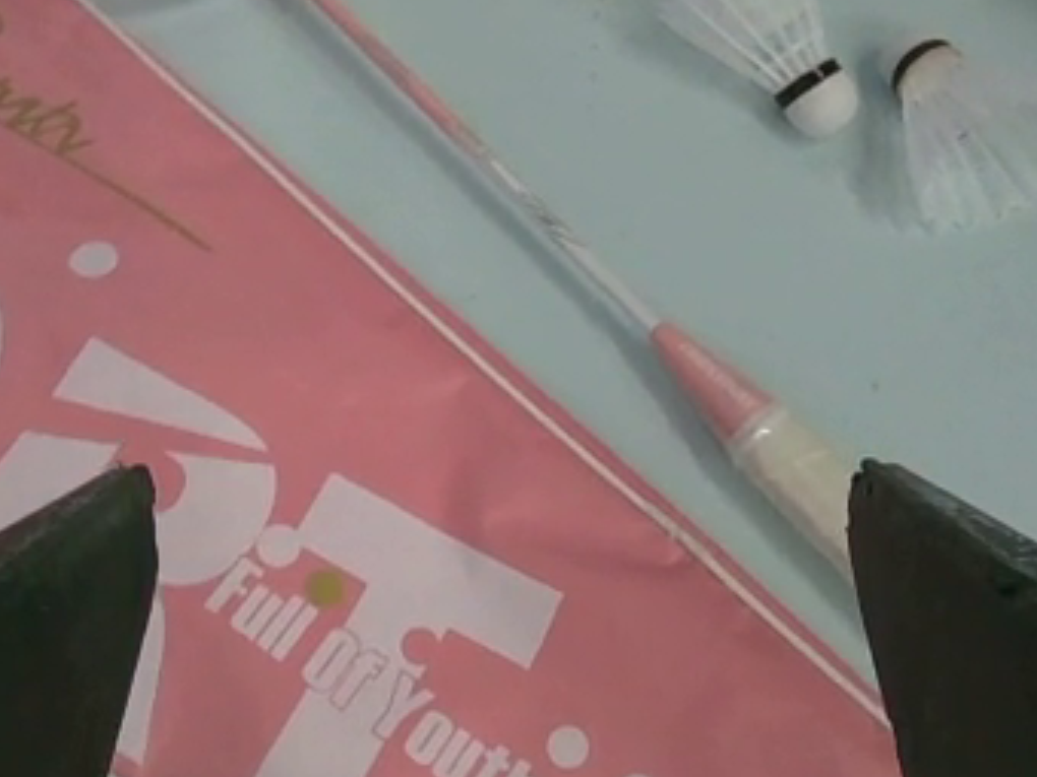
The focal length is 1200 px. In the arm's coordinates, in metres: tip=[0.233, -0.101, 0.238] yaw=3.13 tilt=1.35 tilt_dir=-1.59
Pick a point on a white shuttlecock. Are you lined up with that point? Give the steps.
White shuttlecock: pixel (745, 4)
Where the gripper would land if lowered straight down: (490, 752)
Offset right in the image ≈ 0.091 m
Offset up in the image ≈ 0.255 m
Image right, in the arm's axes = (cos(yaw), sin(yaw)) = (cos(3.13), sin(3.13)) = (-1.000, 0.012)
Image up, in the arm's axes = (-sin(yaw), cos(yaw)) = (-0.012, -1.000)
Move = offset right * image right + offset up * image up = 0.091 * (-1.000, 0.012) + 0.255 * (-0.012, -1.000) = (-0.094, -0.254) m
New position = tip + move = (0.233, -0.101) + (-0.094, -0.254) = (0.139, -0.355) m
Length of the move = sqrt((-0.094)^2 + (-0.254)^2) = 0.271 m
Lined up (within 0.02 m)? 0.271 >= 0.02, so no
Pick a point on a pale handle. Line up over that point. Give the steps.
Pale handle: pixel (782, 455)
Where the gripper would land if lowered straight down: (490, 752)
Offset right in the image ≈ 0.091 m
Offset up in the image ≈ 0.088 m
Image right, in the arm's axes = (cos(yaw), sin(yaw)) = (cos(3.13), sin(3.13)) = (-1.000, 0.012)
Image up, in the arm's axes = (-sin(yaw), cos(yaw)) = (-0.012, -1.000)
Move = offset right * image right + offset up * image up = 0.091 * (-1.000, 0.012) + 0.088 * (-0.012, -1.000) = (-0.092, -0.087) m
New position = tip + move = (0.233, -0.101) + (-0.092, -0.087) = (0.141, -0.188) m
Length of the move = sqrt((-0.092)^2 + (-0.087)^2) = 0.127 m
Lined up before the move (within 0.02 m)? 0.127 >= 0.02, so no
